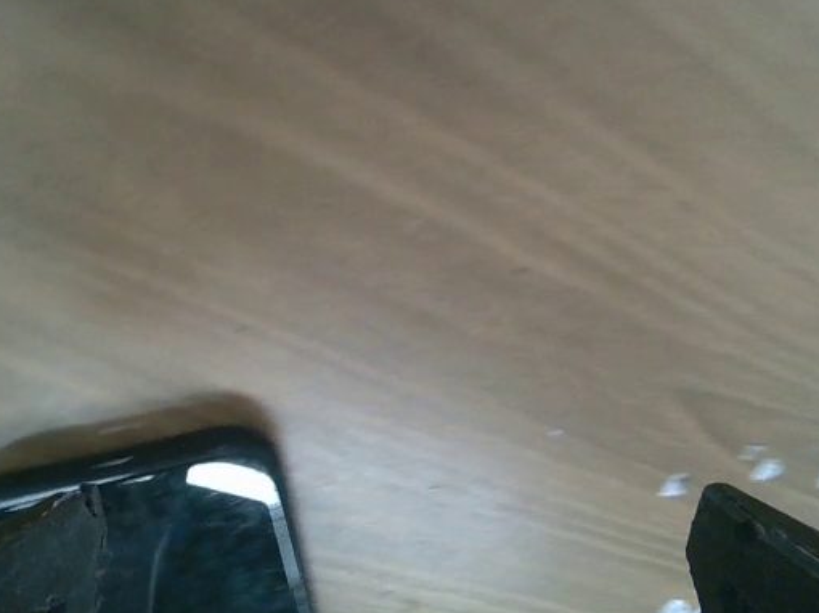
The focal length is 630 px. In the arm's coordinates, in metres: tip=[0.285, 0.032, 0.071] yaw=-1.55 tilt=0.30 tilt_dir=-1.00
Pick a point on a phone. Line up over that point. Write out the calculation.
Phone: at (203, 588)
Spot straight below the gripper: (324, 370)
Error right in the picture ≈ -0.034 m
Error up in the picture ≈ -0.052 m
Picture right, in the arm's axes = (cos(yaw), sin(yaw)) = (cos(-1.55), sin(-1.55)) = (0.021, -1.000)
Picture up, in the arm's axes = (-sin(yaw), cos(yaw)) = (1.000, 0.021)
Move = error right × picture right + error up × picture up = -0.034 × (0.021, -1.000) + (-0.052) × (1.000, 0.021) = (-0.053, 0.033) m
New position = tip + move = (0.285, 0.032) + (-0.053, 0.033) = (0.232, 0.065) m
Distance to move = √((-0.053)² + 0.033²) = 0.062 m
Already lined up (within 0.02 m)? 0.062 ≥ 0.02, so no
